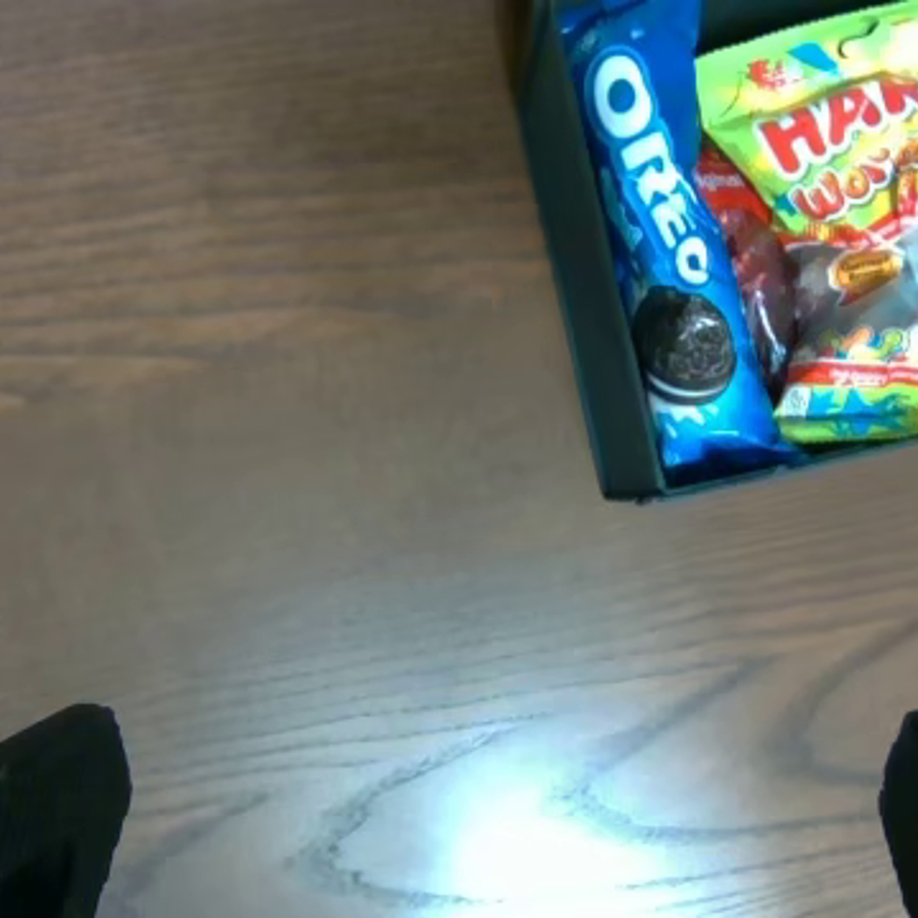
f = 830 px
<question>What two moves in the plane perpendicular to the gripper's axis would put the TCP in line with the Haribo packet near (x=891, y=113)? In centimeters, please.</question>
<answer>Go 13.4 cm to the right and 5.5 cm up.</answer>
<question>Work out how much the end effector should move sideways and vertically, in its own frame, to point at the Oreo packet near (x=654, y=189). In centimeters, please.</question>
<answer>To center the Oreo packet near (x=654, y=189) on the tool axis, the gripper moves 5.3 cm to the right and 3.1 cm up.</answer>
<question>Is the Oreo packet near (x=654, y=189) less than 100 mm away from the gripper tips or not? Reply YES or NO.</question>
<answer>NO</answer>
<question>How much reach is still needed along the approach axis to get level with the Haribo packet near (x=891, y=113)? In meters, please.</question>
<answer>0.235 m forward.</answer>
